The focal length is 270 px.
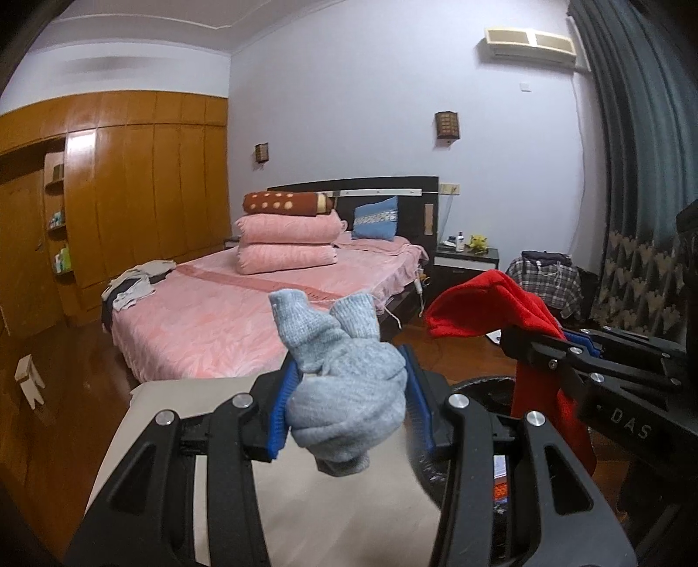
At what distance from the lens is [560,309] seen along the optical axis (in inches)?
61.24

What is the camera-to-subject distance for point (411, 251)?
1.974 m

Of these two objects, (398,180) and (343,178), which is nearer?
(398,180)

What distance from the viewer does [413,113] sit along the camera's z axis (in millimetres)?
1948

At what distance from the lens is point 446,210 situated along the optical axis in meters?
2.090

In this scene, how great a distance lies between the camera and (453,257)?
1.821m

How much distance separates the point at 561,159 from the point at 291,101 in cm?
281.0

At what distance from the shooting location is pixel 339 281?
53.29 inches

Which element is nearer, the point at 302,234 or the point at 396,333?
the point at 302,234

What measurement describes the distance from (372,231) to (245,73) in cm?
309.4

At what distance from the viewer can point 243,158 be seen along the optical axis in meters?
3.075

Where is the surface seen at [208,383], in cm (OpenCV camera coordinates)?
(-32.8, 22.5, 52.7)

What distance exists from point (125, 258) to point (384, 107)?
3.136m

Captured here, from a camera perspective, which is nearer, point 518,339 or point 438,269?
point 518,339

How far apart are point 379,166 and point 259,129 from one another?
1757mm

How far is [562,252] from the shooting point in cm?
165.8

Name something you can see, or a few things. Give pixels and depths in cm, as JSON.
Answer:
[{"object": "beige table", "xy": [183, 388], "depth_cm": 50.0}]

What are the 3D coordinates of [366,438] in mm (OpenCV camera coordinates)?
(5, 46, 72)
